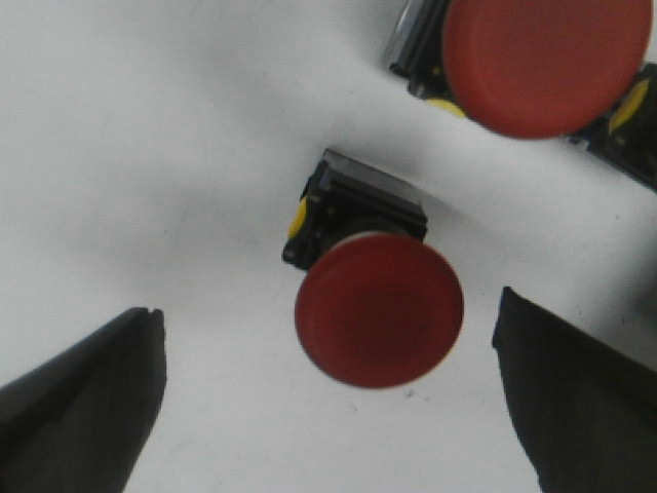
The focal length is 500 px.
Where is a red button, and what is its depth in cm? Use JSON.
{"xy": [380, 302], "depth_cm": 11.1}
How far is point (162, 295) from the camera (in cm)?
19.2
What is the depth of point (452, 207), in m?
0.186
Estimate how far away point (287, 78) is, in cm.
16.6
